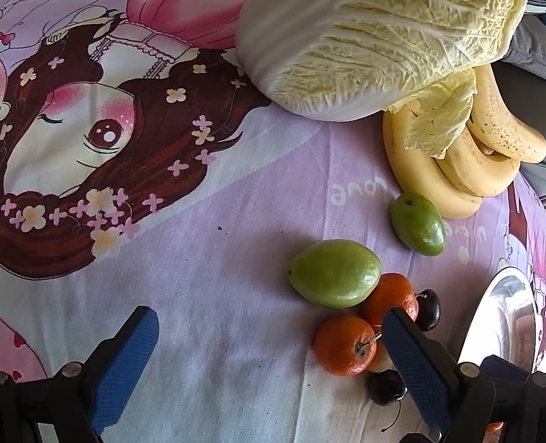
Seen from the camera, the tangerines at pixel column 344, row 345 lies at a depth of 14.3 cm.
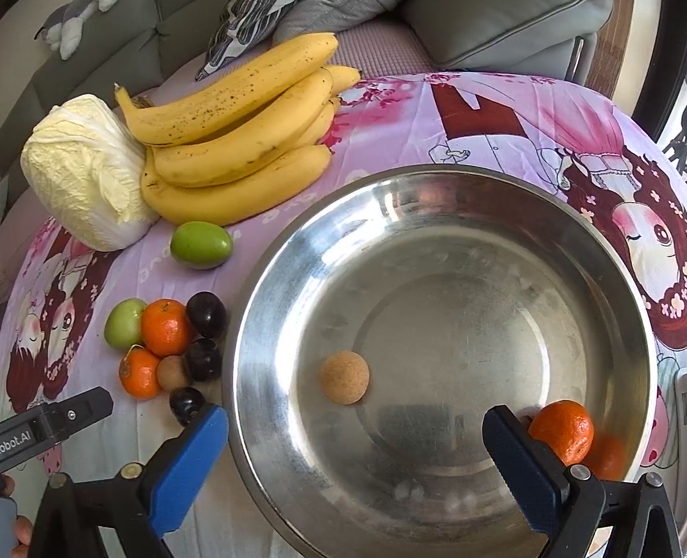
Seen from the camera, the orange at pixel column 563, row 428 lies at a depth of 10.0 cm.
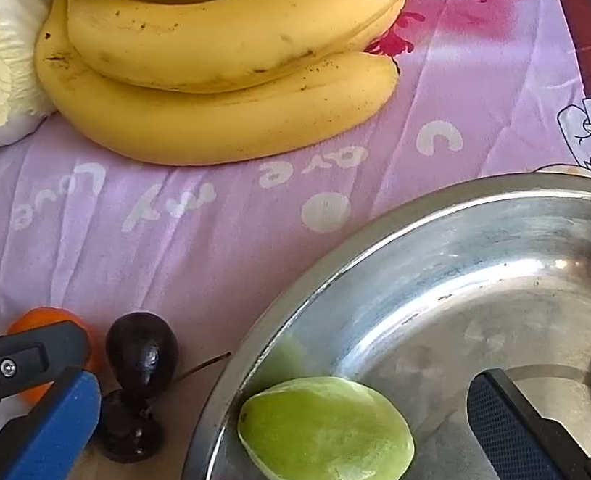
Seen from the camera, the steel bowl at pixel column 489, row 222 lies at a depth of 14.3 cm.
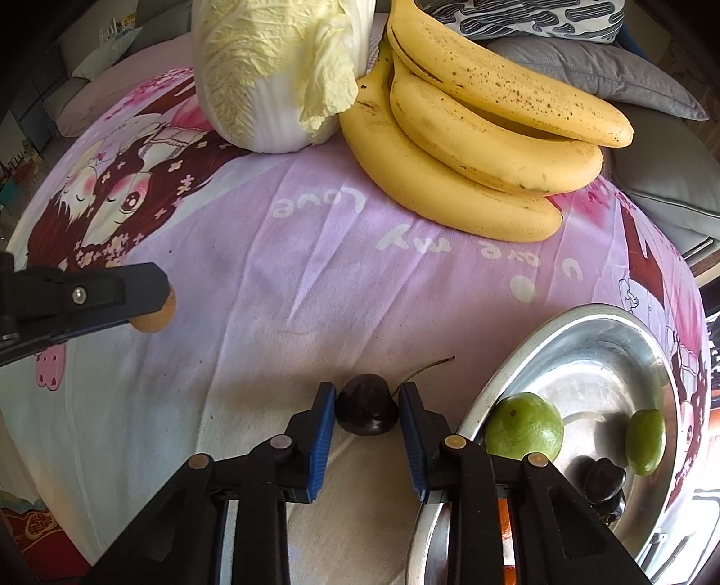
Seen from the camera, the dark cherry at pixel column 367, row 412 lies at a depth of 11.2 cm.
